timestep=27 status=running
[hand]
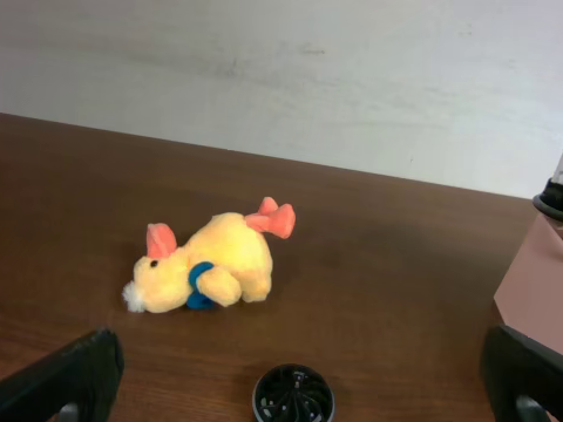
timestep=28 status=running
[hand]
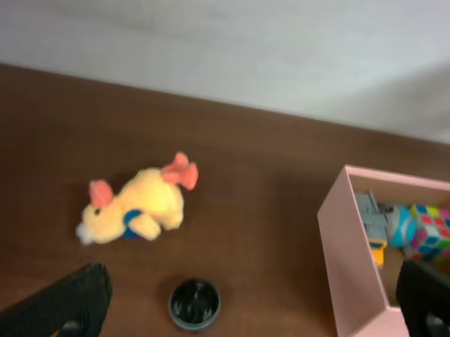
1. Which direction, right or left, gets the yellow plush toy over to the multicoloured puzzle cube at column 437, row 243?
right
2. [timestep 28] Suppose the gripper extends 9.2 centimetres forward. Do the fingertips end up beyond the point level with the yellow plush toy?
no
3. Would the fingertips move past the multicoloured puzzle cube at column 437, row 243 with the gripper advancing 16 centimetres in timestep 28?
no
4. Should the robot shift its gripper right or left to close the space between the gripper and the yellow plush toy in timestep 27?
left
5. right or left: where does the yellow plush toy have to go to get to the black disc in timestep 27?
right
